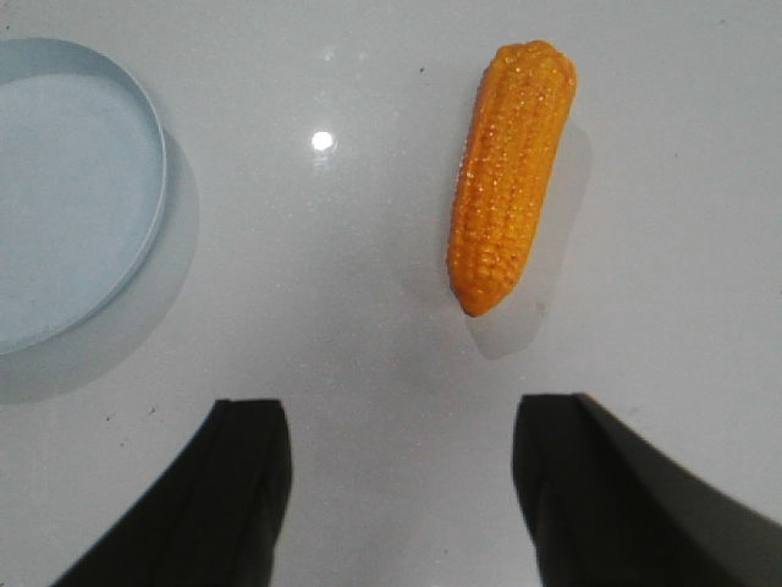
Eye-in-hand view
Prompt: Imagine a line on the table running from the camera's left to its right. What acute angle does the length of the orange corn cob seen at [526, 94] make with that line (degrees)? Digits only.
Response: 72

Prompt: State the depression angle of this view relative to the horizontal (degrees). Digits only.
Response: 73

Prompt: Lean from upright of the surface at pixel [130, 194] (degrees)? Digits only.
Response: 90

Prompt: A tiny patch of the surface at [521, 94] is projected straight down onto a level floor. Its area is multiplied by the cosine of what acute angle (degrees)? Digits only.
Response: 7

